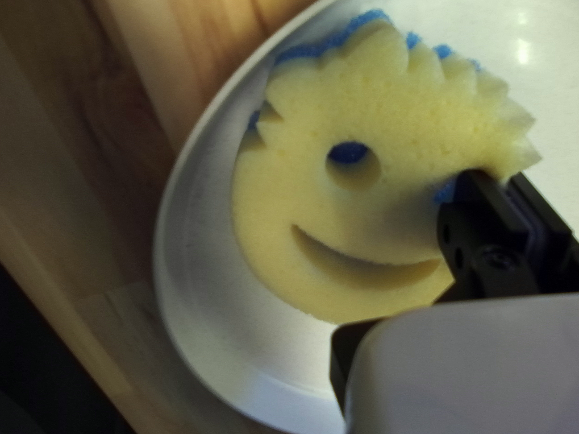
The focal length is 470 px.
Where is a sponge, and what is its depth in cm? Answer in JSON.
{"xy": [384, 115], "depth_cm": 13.9}
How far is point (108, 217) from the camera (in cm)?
19.1
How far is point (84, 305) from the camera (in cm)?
21.2
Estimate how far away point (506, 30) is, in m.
0.175
